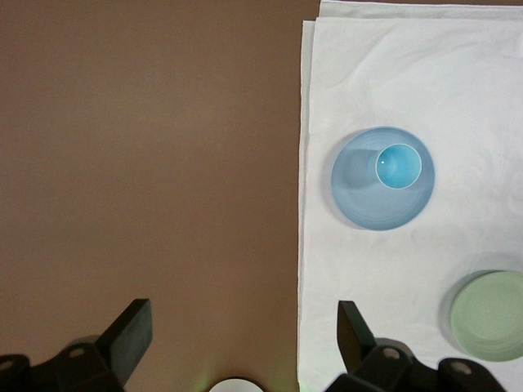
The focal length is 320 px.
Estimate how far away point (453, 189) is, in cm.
61.2
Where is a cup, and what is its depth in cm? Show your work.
Location: (399, 165)
Endpoints: (386, 147), (406, 187)
Span in pixels = √((406 - 386)² + (187 - 147)²) = 45 px
True span ≈ 8.5 cm
Depth = focal length × true span / span in pixels = 320 × 8.5 / 45 = 60.4 cm
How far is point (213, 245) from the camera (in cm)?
65.3
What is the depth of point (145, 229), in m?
0.652
